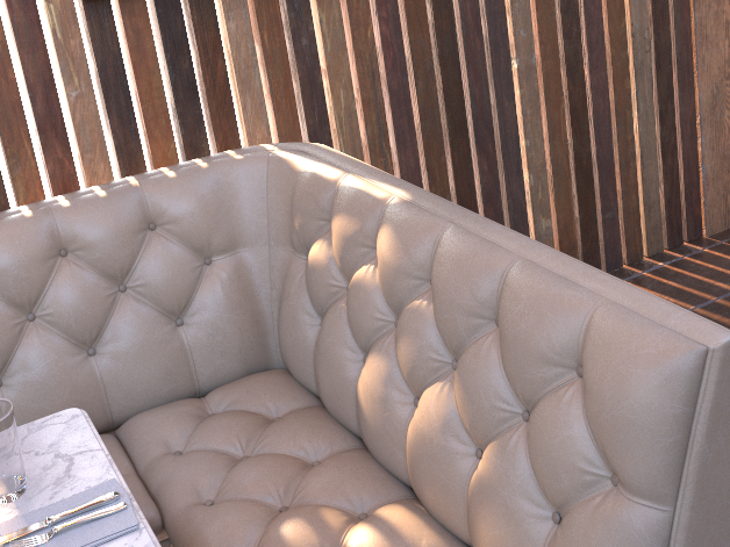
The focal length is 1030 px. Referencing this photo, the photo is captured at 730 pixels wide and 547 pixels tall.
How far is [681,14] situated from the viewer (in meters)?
3.59

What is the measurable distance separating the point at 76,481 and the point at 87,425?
182mm

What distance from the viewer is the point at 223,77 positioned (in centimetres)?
290

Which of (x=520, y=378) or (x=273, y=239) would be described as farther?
(x=273, y=239)

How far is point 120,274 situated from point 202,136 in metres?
0.49

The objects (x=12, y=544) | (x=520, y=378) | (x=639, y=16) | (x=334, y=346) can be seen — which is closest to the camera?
(x=12, y=544)

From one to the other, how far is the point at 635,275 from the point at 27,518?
2573mm

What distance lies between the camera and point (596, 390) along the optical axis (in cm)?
166

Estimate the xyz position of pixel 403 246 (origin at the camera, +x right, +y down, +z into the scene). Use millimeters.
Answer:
(82, -58, 2199)

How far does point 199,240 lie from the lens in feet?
9.02

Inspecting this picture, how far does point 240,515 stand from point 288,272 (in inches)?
28.1

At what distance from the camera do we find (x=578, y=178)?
3.60 m

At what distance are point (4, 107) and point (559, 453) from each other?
67.5 inches

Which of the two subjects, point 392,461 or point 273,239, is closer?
point 392,461

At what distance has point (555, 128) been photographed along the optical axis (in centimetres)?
349

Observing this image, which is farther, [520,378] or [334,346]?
[334,346]

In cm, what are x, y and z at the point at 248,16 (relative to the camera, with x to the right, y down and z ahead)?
(-33, -73, 287)

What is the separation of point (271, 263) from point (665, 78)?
5.58 feet

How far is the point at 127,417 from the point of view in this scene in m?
2.73

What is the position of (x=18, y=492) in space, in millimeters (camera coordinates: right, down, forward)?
(-583, 366, 1764)

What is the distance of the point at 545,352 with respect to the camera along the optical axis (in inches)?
70.3

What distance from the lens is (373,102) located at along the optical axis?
314 centimetres

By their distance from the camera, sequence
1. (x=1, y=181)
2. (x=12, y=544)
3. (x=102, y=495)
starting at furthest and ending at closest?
(x=1, y=181) → (x=102, y=495) → (x=12, y=544)
